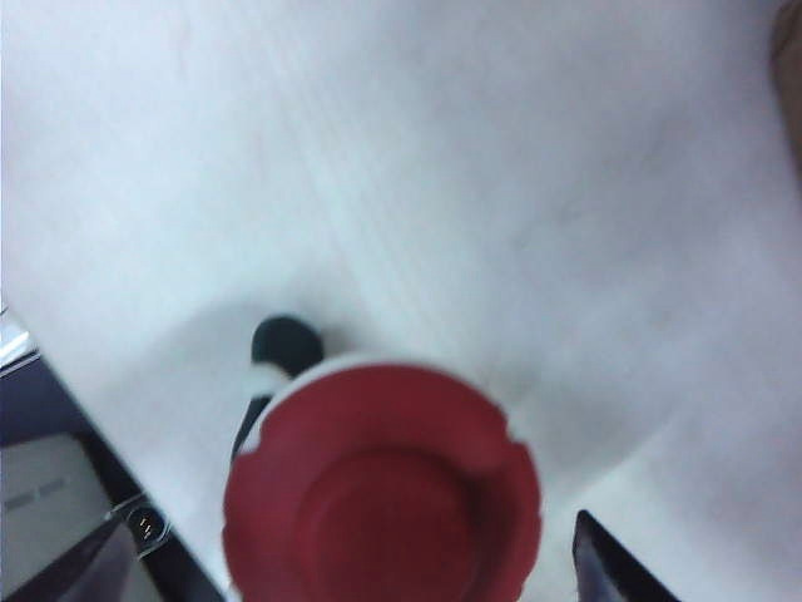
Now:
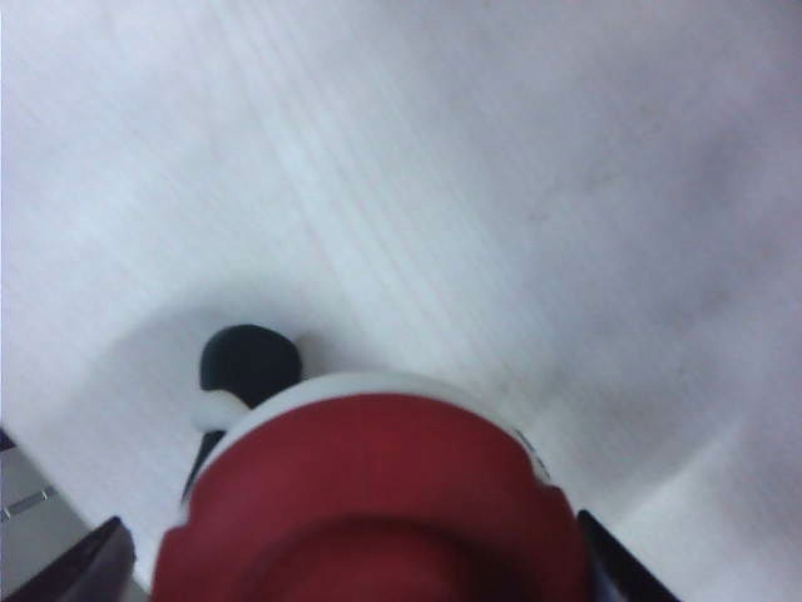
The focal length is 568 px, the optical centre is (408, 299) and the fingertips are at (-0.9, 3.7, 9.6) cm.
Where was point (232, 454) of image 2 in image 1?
[290, 402]
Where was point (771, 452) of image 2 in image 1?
[700, 445]
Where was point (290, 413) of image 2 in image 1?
[333, 375]
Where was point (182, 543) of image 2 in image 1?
[252, 464]
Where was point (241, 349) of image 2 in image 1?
[282, 332]
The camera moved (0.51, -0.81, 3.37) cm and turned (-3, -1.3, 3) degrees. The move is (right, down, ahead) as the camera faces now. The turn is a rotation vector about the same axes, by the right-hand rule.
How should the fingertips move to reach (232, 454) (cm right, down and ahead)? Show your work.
Match in image 1: (290, 402)
Lens distortion: small
With the camera's turn undone = (290, 402) rotated by (3, 1.3, -3) degrees = (309, 377)
Shift in x = 309 - 232 = 77 px
Pixels from centre = 309 - 408 = -99 px
Depth = (focal length · move right - pixels from centre · move ahead) / shift = (568 · 0.51 - (-99) · 3.37) / 77 = (289.68 - (-333.63)) / 77 = 623.31 / 77 = 8.1 cm
Right of the camera = (x - centre x) · depth / focal length = (232 - 408) · 8.1 / 568 = -2.5 cm
Down from the camera = (y - centre y) · depth / focal length = (454 - 299) · 8.1 / 568 = 2.2 cm
From the fingertips = (right, down, depth) - fingertips = (-2.5, 2.2, 8.1) - (-0.9, 3.7, 9.6) = (-1.6, -1.5, -1.5) cm
Between the fingers? no
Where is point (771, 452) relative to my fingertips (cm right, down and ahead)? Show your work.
Match in image 1: (700, 445)
Lens distortion: small
With the camera's turn undone = (700, 445) rotated by (3, 1.3, -3) degrees = (720, 400)
Shift in y = 400 - 452 = -52 px
Pixels from centre = 400 - 299 = 101 px
Depth = (focal length · move down - pixels from centre · move ahead) / shift = (568 · (-0.81) - 101 · 3.37) / (-52) = (-460.08 - 340.37) / (-52) = -800.45 / (-52) = 15.4 cm
Right of the camera = (x - centre x) · depth / focal length = (771 - 408) · 15.4 / 568 = 9.8 cm
Down from the camera = (y - centre y) · depth / focal length = (452 - 299) · 15.4 / 568 = 4.1 cm
From the fingertips = (right, down, depth) - fingertips = (9.8, 4.1, 15.4) - (-0.9, 3.7, 9.6) = (10.7, 0.4, 5.8) cm
Between the fingers? no
